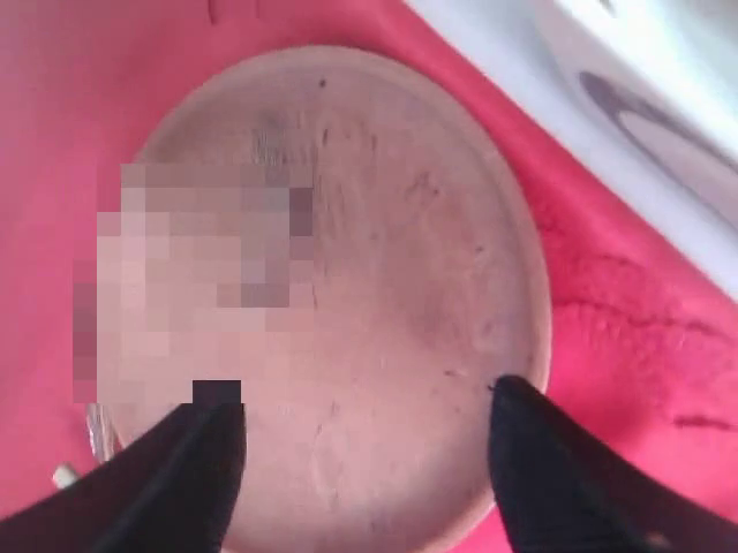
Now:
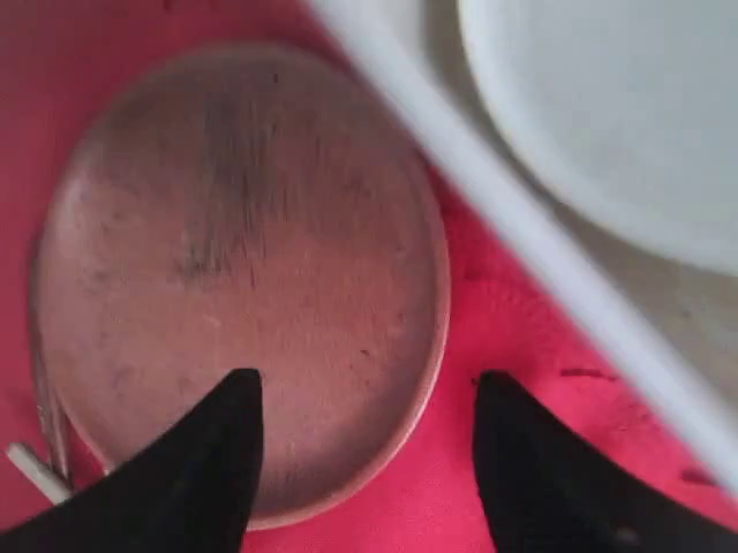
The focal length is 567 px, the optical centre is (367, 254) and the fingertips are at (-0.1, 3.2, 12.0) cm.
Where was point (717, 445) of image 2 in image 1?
out of view
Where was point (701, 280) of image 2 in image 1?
out of view
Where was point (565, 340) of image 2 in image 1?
[682, 380]
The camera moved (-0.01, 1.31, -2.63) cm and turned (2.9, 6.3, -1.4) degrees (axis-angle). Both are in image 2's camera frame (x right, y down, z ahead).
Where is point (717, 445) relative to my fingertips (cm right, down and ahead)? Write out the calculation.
Same point in image 1: out of view, so can't triangulate
Estimated depth ≈ 14.9 cm
Right of the camera = (x − centre x) × depth ÷ focal length = (717 − 367) × 14.9 ÷ 567 = 9.2 cm
Down from the camera = (y − centre y) × depth ÷ focal length = (445 − 254) × 14.9 ÷ 567 = 5.0 cm
From the fingertips = (right, down, depth) − fingertips = (9.2, 5.0, 14.9) − (-0.1, 3.2, 12.0) = (9.3, 1.8, 2.9) cm
Between the fingers? no
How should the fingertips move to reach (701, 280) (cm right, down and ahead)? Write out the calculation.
Same point in image 1: out of view, so can't triangulate
Estimated depth ≈ 14.6 cm
Right of the camera = (x − centre x) × depth ÷ focal length = (701 − 367) × 14.6 ÷ 567 = 8.6 cm
Down from the camera = (y − centre y) × depth ÷ focal length = (280 − 254) × 14.6 ÷ 567 = 0.7 cm
From the fingertips = (right, down, depth) − fingertips = (8.6, 0.7, 14.6) − (-0.1, 3.2, 12.0) = (8.7, -2.5, 2.6) cm
Between the fingers? no
